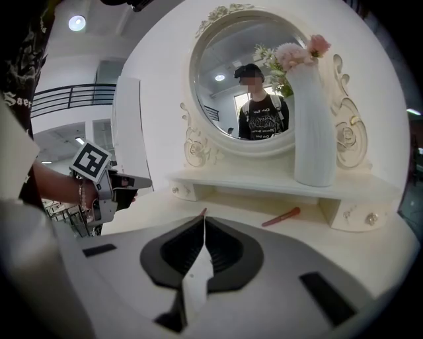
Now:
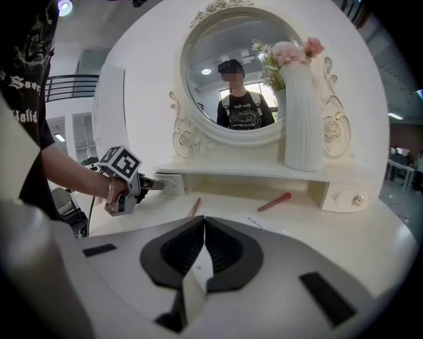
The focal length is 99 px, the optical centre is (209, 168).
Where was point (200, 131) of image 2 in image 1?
[210, 141]
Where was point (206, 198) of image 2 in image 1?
[212, 208]
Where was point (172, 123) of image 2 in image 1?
[184, 133]
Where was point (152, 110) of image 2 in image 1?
[166, 120]
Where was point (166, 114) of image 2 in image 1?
[178, 123]
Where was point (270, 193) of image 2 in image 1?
[278, 207]
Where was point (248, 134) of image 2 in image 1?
[259, 144]
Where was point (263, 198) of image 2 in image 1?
[270, 213]
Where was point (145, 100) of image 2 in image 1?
[159, 111]
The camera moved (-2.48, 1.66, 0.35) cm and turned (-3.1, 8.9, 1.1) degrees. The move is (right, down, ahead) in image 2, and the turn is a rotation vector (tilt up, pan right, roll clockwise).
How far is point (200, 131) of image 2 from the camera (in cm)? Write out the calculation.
Match in image 1: (210, 141)
Lens distortion: small
Corrected for the turn = (210, 141) rotated by (3.1, -8.9, -1.1) degrees = (194, 135)
Disparity in x = 194 - 200 = -6 px, too small to triangulate
Depth ≈ 36.3 cm
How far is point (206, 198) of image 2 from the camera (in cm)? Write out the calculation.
Match in image 1: (212, 208)
Lens distortion: small
Corrected for the turn = (212, 208) rotated by (3.1, -8.9, -1.1) degrees = (197, 202)
Disparity in x = 197 - 206 = -9 px, too small to triangulate
Depth ≈ 29.4 cm
